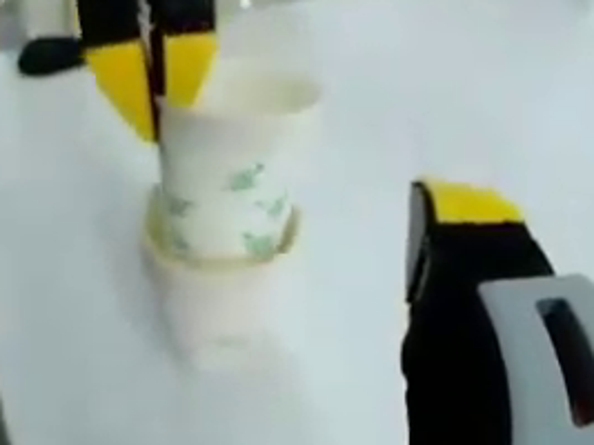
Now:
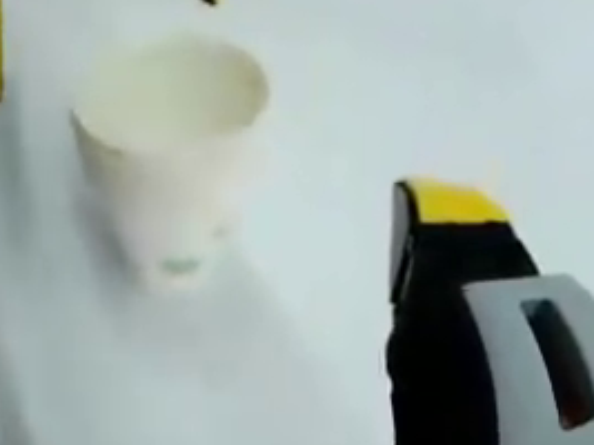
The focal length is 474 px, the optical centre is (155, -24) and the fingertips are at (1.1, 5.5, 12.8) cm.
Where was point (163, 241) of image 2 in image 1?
[209, 323]
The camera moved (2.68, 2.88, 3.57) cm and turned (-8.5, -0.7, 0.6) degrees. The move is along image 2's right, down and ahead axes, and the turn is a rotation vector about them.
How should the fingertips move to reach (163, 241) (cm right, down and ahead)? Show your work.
Same point in image 1: (209, 323)
Lens distortion: too large to triangulate
Depth by eye ≈ 15.9 cm
Right of the camera ≈ 0.3 cm
Down from the camera ≈ 10.0 cm
Offset = (right, down, depth) - fingertips = (0.3, 10.0, 15.9) - (1.1, 5.5, 12.8) = (-0.8, 4.5, 3.1) cm
Between the fingers? no
